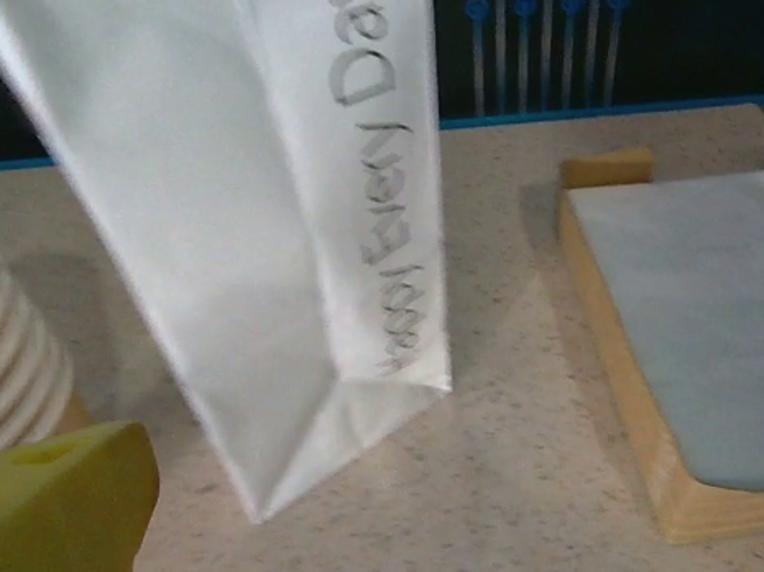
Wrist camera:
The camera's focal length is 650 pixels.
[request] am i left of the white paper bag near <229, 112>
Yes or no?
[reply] No.
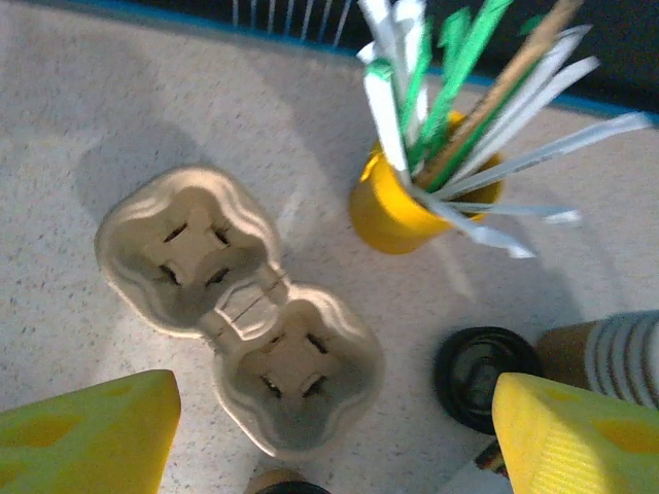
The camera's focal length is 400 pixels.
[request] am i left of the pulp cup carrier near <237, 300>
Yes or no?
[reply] No.
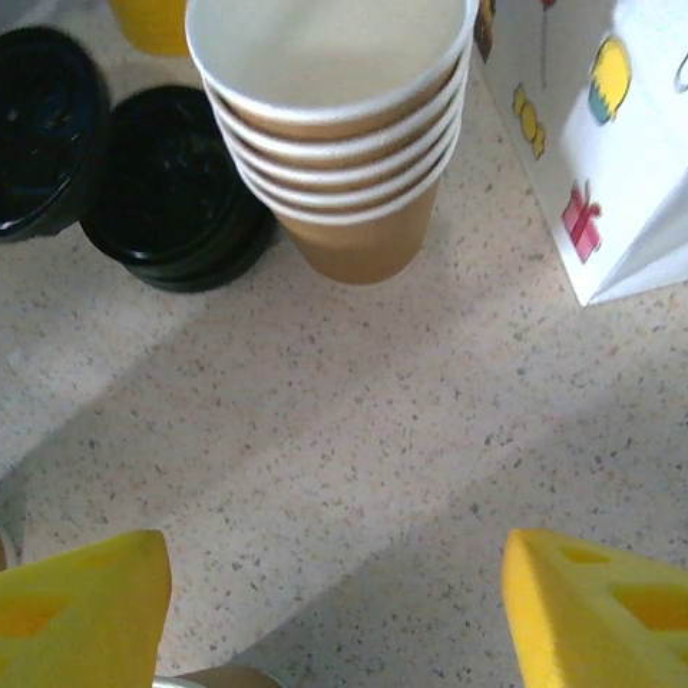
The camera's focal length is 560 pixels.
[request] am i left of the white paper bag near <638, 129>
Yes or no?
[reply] Yes.
